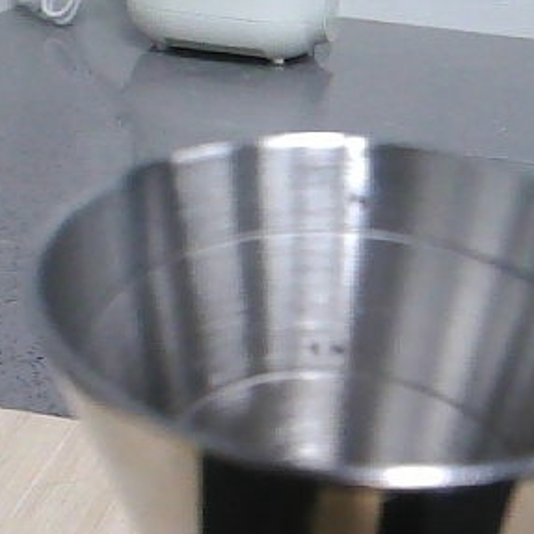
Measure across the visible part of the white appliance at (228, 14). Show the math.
True size ≈ 20.8 cm
Endpoints: (131, 14), (333, 14)
Size in pixels = 333 - 131 = 202 px
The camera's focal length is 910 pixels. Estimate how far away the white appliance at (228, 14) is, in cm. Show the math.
Depth = focal length × true size / size in pixels = 910 × 20.8 / 202 = 93.7 cm
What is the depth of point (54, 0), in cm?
102.9
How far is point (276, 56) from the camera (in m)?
0.94
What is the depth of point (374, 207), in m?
0.10
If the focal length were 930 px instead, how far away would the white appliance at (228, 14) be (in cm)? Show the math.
Depth = focal length × true size / size in pixels = 930 × 20.8 / 202 = 95.8 cm
